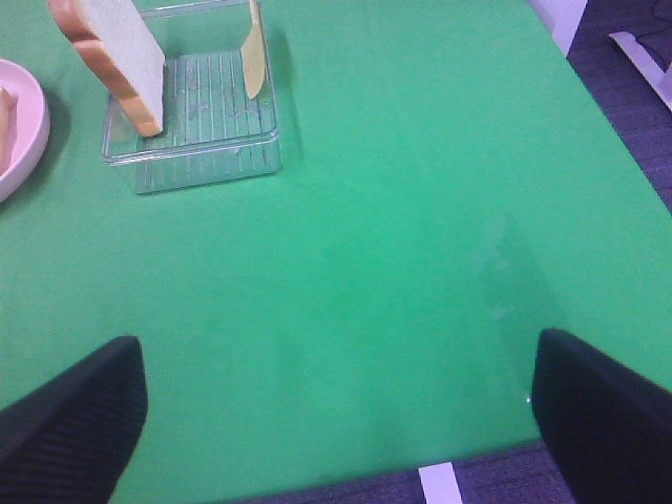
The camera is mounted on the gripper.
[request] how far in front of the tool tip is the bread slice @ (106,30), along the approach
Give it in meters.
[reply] That'd be 0.321 m.
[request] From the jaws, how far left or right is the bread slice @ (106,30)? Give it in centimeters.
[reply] 16.3 cm left, approximately.
